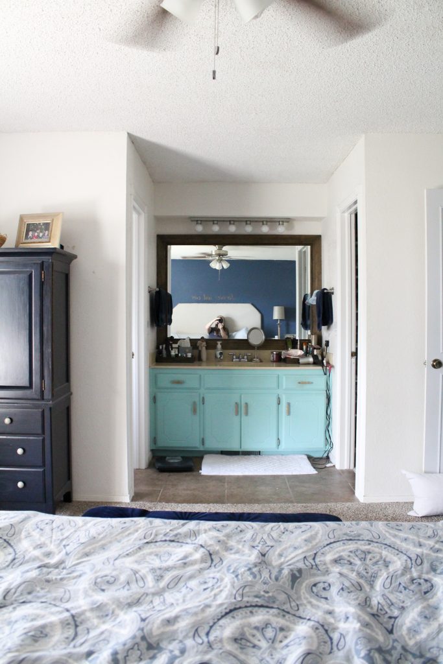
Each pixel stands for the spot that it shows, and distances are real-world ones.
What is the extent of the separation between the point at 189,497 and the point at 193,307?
196 cm

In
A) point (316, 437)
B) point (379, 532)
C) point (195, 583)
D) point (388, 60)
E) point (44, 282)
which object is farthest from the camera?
point (316, 437)

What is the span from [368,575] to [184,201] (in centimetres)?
357

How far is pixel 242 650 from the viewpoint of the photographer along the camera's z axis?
2.85 feet

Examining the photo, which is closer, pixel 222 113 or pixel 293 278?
pixel 222 113

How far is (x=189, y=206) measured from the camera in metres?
4.06

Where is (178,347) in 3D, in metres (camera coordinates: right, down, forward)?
(-0.43, 0.15, 4.30)

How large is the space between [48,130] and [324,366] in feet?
9.61

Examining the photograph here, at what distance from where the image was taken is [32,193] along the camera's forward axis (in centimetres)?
298

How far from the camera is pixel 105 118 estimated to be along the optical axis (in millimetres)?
2754

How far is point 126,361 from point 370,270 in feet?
5.98

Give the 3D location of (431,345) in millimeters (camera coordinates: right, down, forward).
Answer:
(1427, 95, 2889)

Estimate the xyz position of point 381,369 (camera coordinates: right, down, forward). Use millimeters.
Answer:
(1114, 260, 2959)

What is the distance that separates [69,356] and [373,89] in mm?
2535

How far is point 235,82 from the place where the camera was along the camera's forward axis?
7.56ft

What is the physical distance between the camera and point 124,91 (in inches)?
94.7

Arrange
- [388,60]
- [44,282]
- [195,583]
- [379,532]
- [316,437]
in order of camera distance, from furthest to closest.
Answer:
1. [316,437]
2. [44,282]
3. [388,60]
4. [379,532]
5. [195,583]

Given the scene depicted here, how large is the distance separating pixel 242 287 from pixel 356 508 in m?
2.41

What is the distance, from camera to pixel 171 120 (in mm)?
2756

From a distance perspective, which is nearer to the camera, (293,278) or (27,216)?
(27,216)

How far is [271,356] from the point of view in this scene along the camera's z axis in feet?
14.3

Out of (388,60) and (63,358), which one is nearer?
(388,60)

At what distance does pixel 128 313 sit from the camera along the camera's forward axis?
304 centimetres
